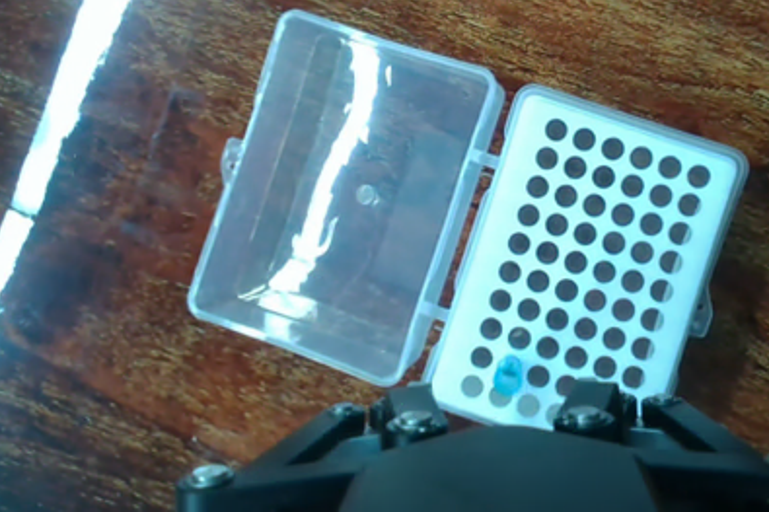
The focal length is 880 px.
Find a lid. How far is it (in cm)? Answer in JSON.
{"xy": [351, 178], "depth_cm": 36.0}
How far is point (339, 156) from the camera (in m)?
0.360
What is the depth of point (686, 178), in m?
0.306
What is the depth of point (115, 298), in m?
0.366
